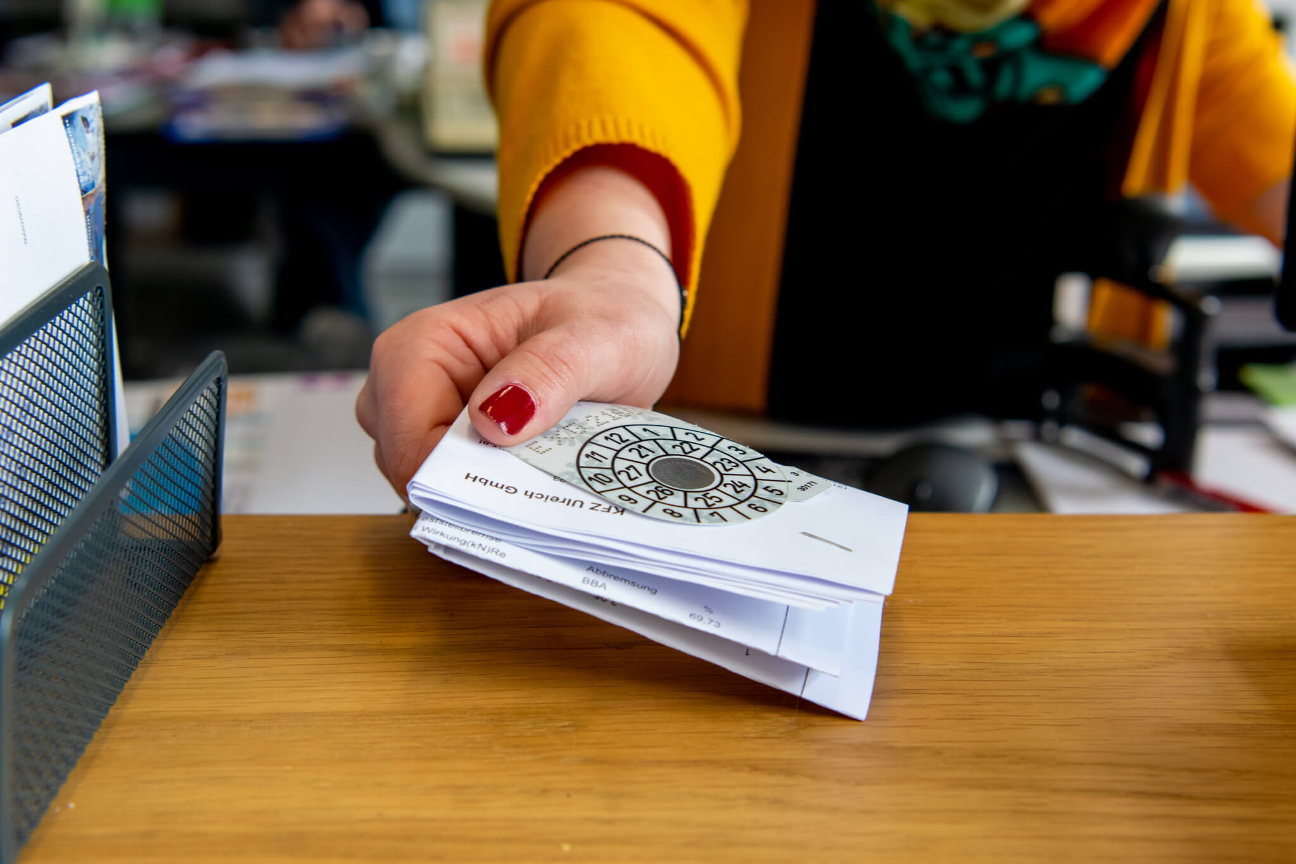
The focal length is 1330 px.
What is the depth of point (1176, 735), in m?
0.35
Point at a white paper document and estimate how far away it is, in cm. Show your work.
Pixel: (685, 559)
Endpoints: (424, 465), (879, 605)
Apparent span = sqrt((879 - 424)^2 + (605 - 465)^2) = 476 px
Physical span ≈ 13.5 cm
Depth = focal length * physical span / apparent span = 1330 * 13.5 / 476 = 37.7 cm
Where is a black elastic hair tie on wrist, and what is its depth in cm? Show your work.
Pixel: (643, 244)
Endpoints: (576, 245), (687, 292)
Apparent span = sqrt((687 - 576)^2 + (292 - 245)^2) = 121 px
Physical span ≈ 4.8 cm
Depth = focal length * physical span / apparent span = 1330 * 4.8 / 121 = 52.8 cm
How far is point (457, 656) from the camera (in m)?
0.38
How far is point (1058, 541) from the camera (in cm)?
43.8
